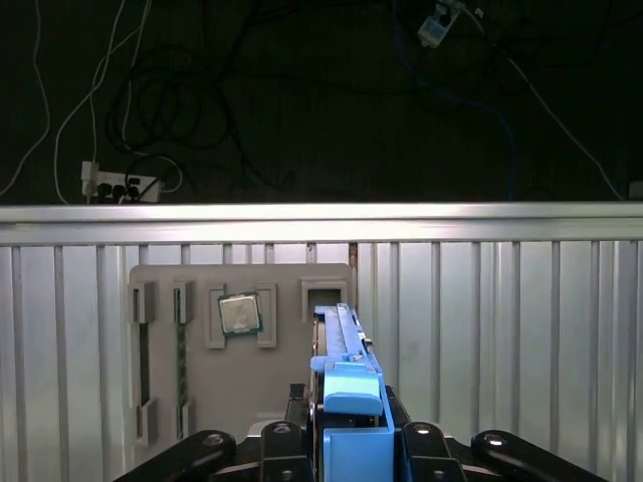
Locate a ribbed metal tabletop with one point. Answer in JSON.
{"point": [501, 332]}
Where in the image do you see a small square processor chip, and how far from the camera (in metres)? Answer in JSON.
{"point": [239, 313], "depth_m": 0.36}
Find the grey fixture plate. Give the pixel, then the depth in metres. Answer in JSON.
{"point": [242, 392], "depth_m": 0.37}
